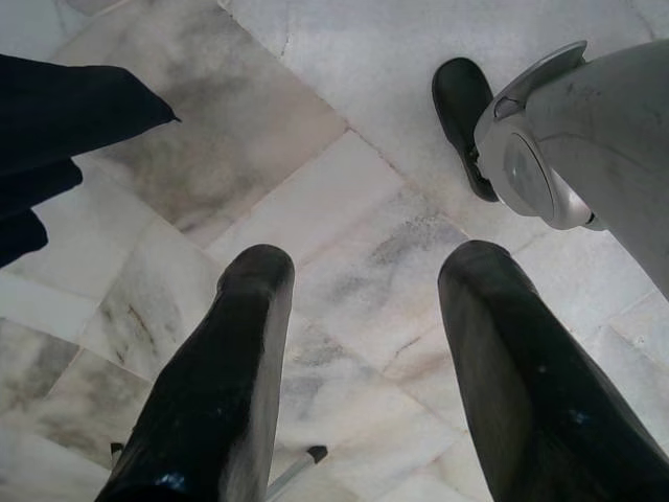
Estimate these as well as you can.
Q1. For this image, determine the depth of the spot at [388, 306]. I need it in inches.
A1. Approx. 26.2 in.

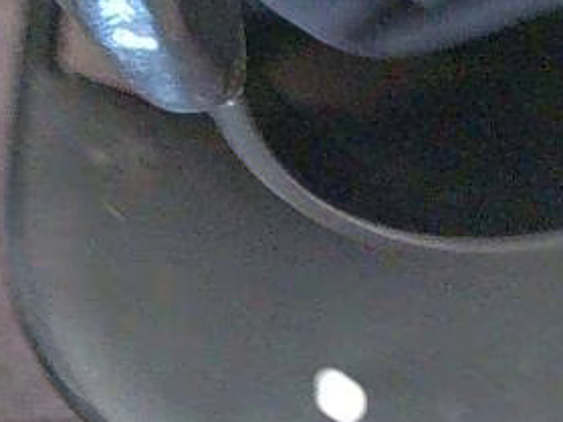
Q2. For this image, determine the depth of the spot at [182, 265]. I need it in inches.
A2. Approx. 14.9 in.

